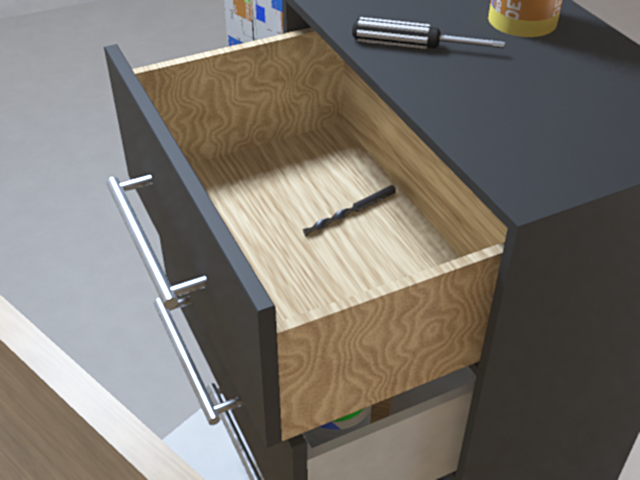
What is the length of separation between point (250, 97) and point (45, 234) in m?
1.808

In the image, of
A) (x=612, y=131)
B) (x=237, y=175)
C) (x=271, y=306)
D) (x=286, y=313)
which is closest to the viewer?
(x=271, y=306)

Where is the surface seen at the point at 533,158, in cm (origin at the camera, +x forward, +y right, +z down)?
(58.2, 15.0, -5.7)

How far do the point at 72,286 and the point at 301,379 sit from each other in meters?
1.864

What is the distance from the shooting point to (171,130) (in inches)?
31.05

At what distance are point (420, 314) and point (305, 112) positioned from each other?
343 mm

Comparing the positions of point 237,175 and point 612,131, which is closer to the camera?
point 612,131

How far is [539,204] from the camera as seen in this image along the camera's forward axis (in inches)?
21.45

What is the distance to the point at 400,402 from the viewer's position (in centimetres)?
80.1

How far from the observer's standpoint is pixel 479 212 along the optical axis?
0.675 meters

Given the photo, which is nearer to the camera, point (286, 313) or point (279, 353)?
point (279, 353)

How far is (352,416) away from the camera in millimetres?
648

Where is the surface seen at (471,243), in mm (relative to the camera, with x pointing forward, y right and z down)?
(703, 128, 3)

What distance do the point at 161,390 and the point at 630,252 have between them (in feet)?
5.217

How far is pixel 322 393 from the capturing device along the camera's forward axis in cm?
57.6

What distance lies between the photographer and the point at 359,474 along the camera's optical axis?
0.673m

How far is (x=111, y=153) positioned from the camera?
2.743 metres

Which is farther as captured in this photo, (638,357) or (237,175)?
(237,175)

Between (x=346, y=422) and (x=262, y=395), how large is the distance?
0.129 meters

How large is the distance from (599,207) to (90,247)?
2040 mm

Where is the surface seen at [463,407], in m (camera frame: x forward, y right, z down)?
(0.681, 0.118, 0.137)

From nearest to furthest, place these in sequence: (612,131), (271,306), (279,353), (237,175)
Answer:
(271,306) < (279,353) < (612,131) < (237,175)

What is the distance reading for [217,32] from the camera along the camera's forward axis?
10.965 feet
